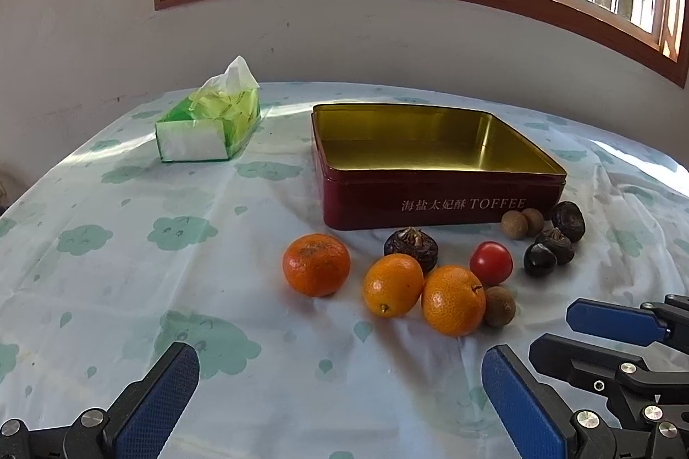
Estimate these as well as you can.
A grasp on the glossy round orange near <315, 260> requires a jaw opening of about 4.2 cm.
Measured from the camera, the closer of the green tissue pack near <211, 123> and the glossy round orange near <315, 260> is the glossy round orange.
